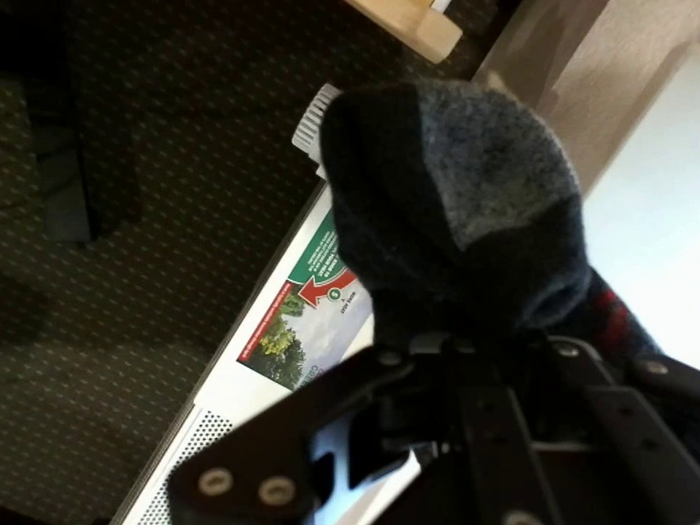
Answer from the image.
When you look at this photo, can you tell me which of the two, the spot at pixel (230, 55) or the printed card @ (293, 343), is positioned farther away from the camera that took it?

the spot at pixel (230, 55)

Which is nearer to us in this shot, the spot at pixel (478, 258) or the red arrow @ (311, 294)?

the spot at pixel (478, 258)

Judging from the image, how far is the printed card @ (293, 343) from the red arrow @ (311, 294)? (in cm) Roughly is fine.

roughly 5 cm

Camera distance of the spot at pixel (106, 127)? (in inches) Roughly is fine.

roughly 40 in

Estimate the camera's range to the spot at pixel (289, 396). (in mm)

roughly 107 mm

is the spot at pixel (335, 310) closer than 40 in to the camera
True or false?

true

